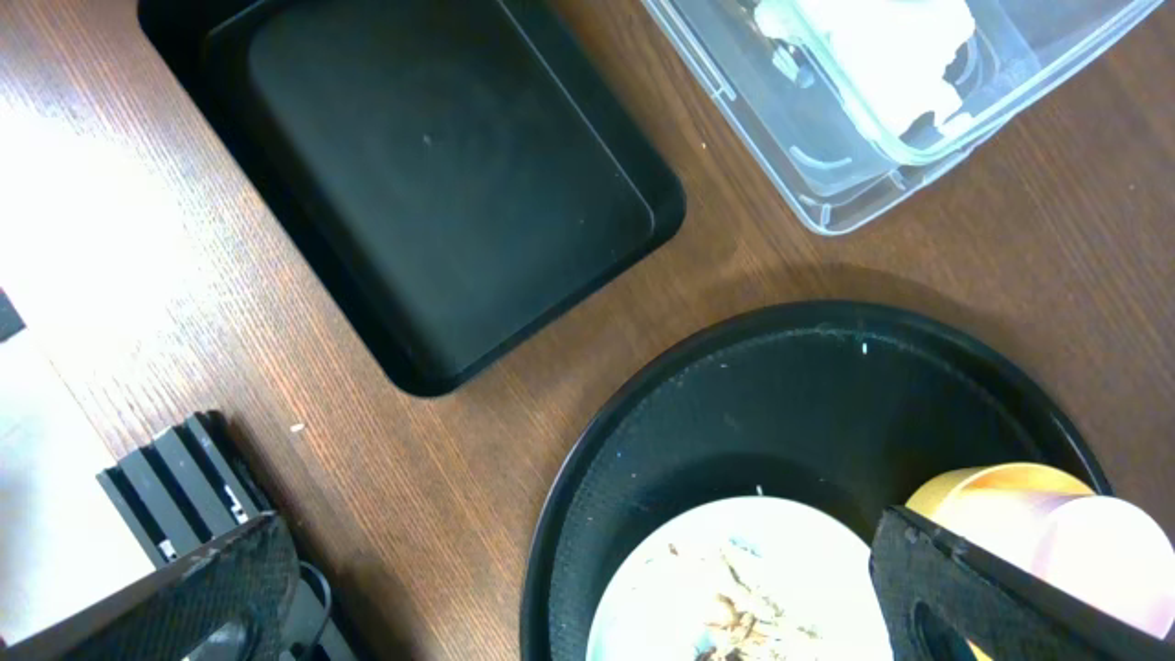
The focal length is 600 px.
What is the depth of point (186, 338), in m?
0.342
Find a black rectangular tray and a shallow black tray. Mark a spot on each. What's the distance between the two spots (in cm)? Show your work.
Black rectangular tray: pixel (467, 184), depth ≈ 35.7 cm
Shallow black tray: pixel (821, 403), depth ≈ 36.5 cm
Gap across the image ≈ 25.3 cm
Depth gap = 36.5 − 35.7 = 0.8 cm
Total distance = √(gap across the image² + depth gap²) = √(25.3² + 0.8²) = 25.3 cm
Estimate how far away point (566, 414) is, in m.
0.356
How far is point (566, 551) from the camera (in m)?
0.348
